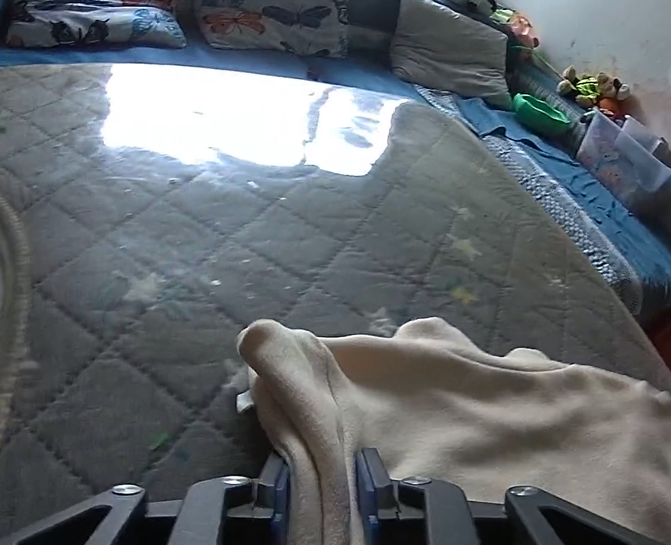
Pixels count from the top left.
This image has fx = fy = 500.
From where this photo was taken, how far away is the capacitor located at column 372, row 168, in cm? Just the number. Not visible.
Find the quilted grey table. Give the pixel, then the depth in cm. column 187, row 245, 28cm
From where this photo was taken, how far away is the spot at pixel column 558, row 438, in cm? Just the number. 22
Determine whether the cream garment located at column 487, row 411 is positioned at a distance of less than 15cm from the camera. No.
